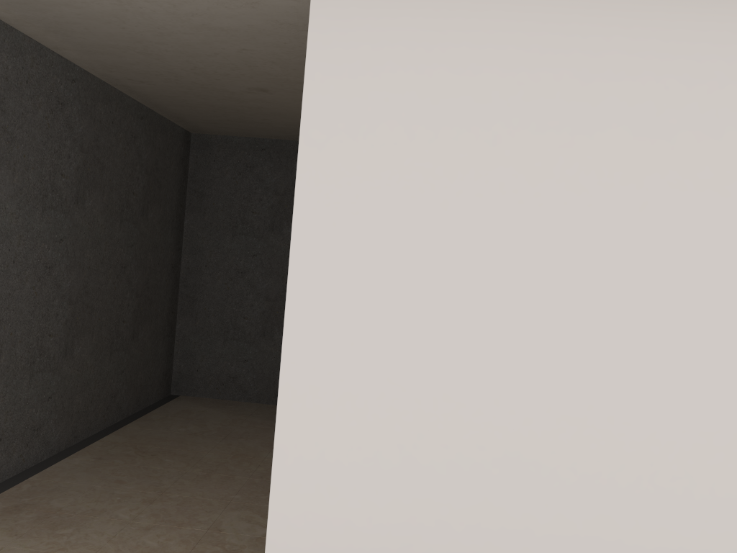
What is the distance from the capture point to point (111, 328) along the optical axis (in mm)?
4792

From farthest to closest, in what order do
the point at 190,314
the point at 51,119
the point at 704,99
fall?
the point at 190,314 → the point at 51,119 → the point at 704,99

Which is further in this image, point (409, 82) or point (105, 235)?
point (105, 235)

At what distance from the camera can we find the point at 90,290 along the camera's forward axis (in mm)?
4425

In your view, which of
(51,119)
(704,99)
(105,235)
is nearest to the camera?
(704,99)

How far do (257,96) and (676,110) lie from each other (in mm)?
3023

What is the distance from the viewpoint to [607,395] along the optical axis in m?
2.10

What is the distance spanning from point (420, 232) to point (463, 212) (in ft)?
0.51

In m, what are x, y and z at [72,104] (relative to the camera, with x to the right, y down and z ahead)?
(-1.86, -1.08, 4.00)

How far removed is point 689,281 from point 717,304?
11 centimetres

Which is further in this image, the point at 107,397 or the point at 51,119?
the point at 107,397

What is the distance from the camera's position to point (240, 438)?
4.85 meters

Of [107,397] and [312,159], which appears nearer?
[312,159]

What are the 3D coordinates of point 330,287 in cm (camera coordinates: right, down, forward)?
(-13, 4, 216)

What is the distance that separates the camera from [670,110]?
6.80 feet

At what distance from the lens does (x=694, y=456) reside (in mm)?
2080

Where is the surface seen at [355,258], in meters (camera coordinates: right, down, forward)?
(-0.04, -0.06, 2.15)

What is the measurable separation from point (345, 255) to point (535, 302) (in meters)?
0.65

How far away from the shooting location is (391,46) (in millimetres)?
2135

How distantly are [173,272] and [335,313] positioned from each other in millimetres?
4122

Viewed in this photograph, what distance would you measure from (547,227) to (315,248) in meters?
0.77

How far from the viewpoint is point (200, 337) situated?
6078 millimetres

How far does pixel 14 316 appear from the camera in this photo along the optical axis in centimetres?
360
